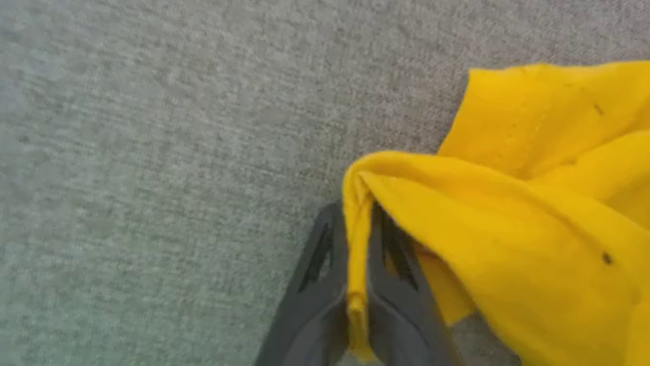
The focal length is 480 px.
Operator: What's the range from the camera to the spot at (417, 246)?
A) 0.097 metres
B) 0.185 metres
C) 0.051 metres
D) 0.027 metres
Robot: A
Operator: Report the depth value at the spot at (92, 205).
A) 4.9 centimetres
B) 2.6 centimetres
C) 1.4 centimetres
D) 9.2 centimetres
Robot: D
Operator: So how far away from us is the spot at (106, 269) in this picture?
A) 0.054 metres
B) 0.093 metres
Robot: B
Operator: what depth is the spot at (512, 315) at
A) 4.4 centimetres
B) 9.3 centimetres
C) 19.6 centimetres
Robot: B
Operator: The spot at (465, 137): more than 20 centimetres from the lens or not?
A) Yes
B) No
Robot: B
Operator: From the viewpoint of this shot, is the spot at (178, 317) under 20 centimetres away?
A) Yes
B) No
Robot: A
